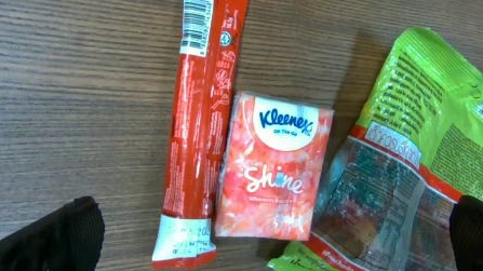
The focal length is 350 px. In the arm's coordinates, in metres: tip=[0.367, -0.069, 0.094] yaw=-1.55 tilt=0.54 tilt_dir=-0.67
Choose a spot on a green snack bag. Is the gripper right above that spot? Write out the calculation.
Green snack bag: at (418, 154)
Going straight down, the gripper lands at: (212, 146)
Error right in the picture ~ 0.129 m
Error up in the picture ~ -0.012 m
Picture right, in the arm's axes = (cos(yaw), sin(yaw)) = (cos(-1.55), sin(-1.55)) = (0.021, -1.000)
Picture up, in the arm's axes = (-sin(yaw), cos(yaw)) = (1.000, 0.021)
Move = error right * picture right + error up * picture up = 0.129 * (0.021, -1.000) + (-0.012) * (1.000, 0.021) = (-0.009, -0.129) m
Target = tip + move = (0.367, -0.069) + (-0.009, -0.129) = (0.358, -0.198) m
Length of the move = sqrt((-0.009)**2 + (-0.129)**2) = 0.129 m
Lined up (within 0.02 m)? 0.129 >= 0.02, so no
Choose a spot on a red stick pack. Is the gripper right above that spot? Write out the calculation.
Red stick pack: at (216, 2)
Going straight down, the gripper lands at: (212, 146)
Error right in the picture ~ 0.004 m
Error up in the picture ~ 0.076 m
Picture right, in the arm's axes = (cos(yaw), sin(yaw)) = (cos(-1.55), sin(-1.55)) = (0.021, -1.000)
Picture up, in the arm's axes = (-sin(yaw), cos(yaw)) = (1.000, 0.021)
Move = error right * picture right + error up * picture up = 0.004 * (0.021, -1.000) + 0.076 * (1.000, 0.021) = (0.076, -0.002) m
Target = tip + move = (0.367, -0.069) + (0.076, -0.002) = (0.443, -0.071) m
Length of the move = sqrt(0.076**2 + (-0.002)**2) = 0.076 m
Lined up (within 0.02 m)? 0.076 >= 0.02, so no
